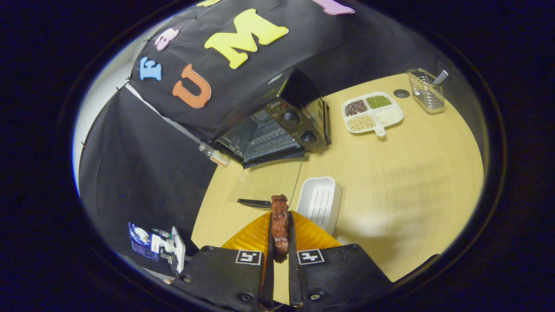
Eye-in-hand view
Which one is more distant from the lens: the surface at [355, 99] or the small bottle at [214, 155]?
The small bottle at [214, 155]

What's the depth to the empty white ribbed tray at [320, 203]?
10.4 in

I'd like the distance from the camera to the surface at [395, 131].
9.4 in

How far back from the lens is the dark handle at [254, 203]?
13.8 in

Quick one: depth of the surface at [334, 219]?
8.4 in

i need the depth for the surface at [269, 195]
15.0 in

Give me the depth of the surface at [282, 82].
10.8 in

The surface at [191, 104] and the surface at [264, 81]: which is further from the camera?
The surface at [191, 104]

